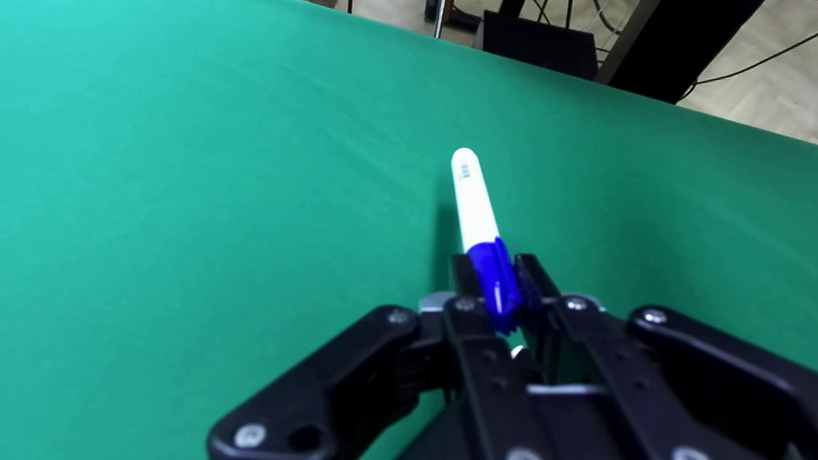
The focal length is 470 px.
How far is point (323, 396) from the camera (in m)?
0.09
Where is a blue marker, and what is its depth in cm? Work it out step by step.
Position in the image: (484, 246)
Edge pixels: (463, 247), (498, 236)
Span in the image = sqrt((498 - 463)^2 + (247 - 236)^2) = 37 px
Actual span: about 1.4 cm
Distance = focal length * actual span / span in the image = 470 * 1.4 / 37 = 17.8 cm
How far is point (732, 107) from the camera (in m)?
1.74
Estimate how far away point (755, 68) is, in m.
1.92
